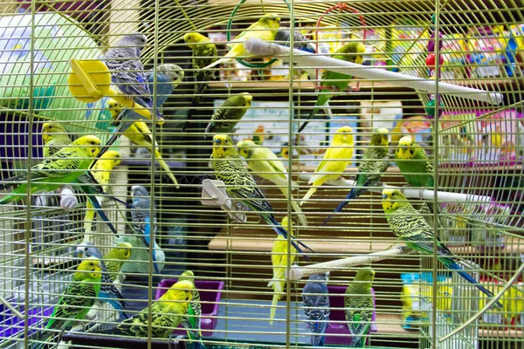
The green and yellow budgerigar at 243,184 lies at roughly 0.663 m from the camera.
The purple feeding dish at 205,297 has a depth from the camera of 0.942 m.
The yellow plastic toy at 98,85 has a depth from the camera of 0.585 m.
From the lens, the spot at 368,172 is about 0.720 m away.
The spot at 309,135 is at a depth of 1.018 m.
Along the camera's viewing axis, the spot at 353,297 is 0.726 m out.
